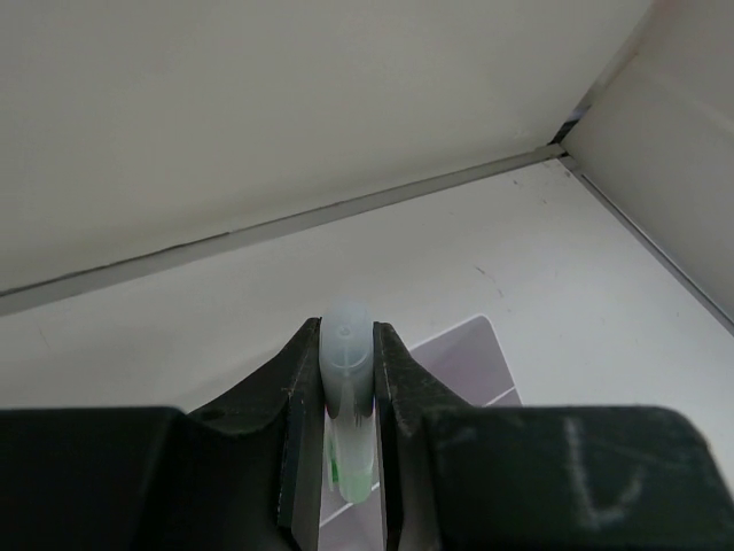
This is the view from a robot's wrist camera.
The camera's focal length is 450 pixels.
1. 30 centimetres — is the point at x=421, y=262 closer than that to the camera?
nope
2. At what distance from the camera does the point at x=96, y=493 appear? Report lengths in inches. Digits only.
1.2
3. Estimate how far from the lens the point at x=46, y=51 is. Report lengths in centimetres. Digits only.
24.3
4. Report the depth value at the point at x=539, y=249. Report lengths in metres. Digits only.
0.539
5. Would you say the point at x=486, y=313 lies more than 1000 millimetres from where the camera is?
nope
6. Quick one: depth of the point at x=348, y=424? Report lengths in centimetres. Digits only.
11.6
